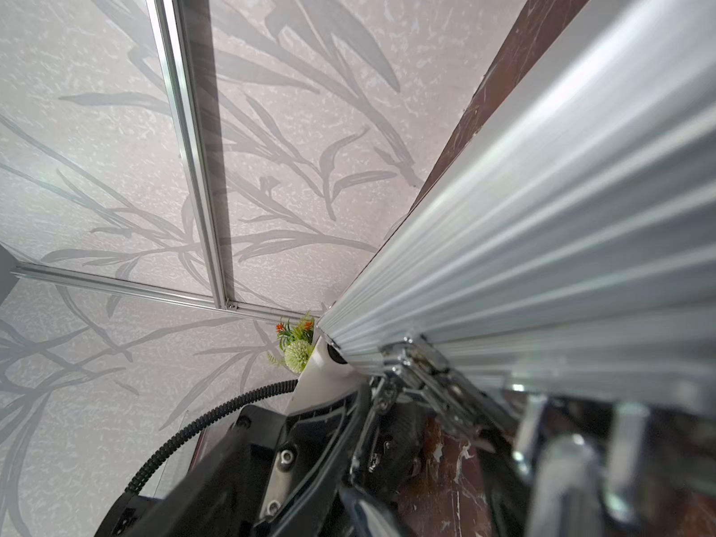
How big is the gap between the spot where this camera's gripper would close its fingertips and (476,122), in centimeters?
38.0

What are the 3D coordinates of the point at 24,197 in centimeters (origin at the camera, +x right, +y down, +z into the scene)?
(-71.1, -14.2, 64.5)

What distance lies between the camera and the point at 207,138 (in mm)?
513

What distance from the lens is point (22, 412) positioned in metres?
0.710

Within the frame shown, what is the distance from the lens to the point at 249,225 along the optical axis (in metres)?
0.676

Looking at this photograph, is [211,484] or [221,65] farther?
[221,65]

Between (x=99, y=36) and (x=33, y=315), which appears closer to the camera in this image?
(x=99, y=36)

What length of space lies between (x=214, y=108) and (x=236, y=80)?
6.2 centimetres

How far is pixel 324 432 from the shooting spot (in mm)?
142

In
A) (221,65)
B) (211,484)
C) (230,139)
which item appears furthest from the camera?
(230,139)

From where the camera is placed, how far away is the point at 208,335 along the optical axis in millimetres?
907

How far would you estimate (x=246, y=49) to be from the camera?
0.404m

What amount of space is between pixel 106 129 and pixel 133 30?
193mm

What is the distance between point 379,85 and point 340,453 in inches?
17.34

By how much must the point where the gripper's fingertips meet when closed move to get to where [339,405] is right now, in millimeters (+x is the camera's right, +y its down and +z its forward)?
(-9, 6, 40)

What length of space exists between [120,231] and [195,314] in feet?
1.002

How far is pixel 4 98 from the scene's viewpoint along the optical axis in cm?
47.8

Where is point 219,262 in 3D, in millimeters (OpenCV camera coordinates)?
(-342, -13, 749)

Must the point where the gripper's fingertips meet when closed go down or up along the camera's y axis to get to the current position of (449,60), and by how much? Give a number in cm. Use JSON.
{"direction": "up", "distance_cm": 30.4}

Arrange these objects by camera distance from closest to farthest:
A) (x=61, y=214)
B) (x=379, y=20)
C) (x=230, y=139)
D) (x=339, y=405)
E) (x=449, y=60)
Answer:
1. (x=339, y=405)
2. (x=379, y=20)
3. (x=449, y=60)
4. (x=230, y=139)
5. (x=61, y=214)

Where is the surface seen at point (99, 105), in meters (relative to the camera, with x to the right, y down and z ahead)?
(-0.409, -0.241, 0.480)

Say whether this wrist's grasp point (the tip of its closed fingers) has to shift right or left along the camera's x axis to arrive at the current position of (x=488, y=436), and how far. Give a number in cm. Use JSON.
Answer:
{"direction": "right", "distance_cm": 3.7}

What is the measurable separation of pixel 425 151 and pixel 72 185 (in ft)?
2.298

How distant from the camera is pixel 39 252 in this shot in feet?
2.618

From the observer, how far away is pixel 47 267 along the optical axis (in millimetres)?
855

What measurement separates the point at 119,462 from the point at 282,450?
0.845 m

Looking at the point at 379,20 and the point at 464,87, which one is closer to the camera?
the point at 379,20
